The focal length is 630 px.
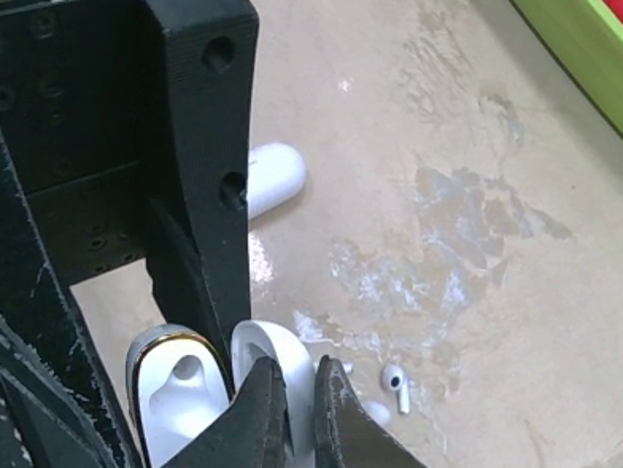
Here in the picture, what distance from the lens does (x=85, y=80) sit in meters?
0.135

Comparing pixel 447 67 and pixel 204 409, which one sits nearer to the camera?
pixel 204 409

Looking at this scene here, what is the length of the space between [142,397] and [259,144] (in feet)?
1.010

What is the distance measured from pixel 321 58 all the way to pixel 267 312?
0.191 m

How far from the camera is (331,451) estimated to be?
8.6 centimetres

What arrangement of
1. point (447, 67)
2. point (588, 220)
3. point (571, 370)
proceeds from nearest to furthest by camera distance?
point (571, 370)
point (588, 220)
point (447, 67)

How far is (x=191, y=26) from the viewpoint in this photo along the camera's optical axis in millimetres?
124

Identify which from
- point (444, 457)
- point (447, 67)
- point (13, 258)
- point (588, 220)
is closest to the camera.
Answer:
point (13, 258)

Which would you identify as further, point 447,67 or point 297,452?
point 447,67

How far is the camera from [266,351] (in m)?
0.143

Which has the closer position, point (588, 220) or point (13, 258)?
point (13, 258)

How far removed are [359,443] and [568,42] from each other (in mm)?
438

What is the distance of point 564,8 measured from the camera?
43.5cm

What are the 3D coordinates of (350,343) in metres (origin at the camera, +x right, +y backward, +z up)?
(0.025, -0.394, -0.069)

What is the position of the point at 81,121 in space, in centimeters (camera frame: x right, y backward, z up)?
(-5.2, -14.3, 2.5)

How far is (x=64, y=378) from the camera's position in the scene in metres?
0.135

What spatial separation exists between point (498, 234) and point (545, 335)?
0.075 m

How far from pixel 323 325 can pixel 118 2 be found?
0.293 m

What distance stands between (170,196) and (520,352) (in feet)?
1.042

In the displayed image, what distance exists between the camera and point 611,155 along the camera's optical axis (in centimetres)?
46.5

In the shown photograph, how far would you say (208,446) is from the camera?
0.087 metres

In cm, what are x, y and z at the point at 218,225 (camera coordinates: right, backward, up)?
(-2.2, -15.0, 0.2)

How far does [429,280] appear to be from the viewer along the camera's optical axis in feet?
1.361
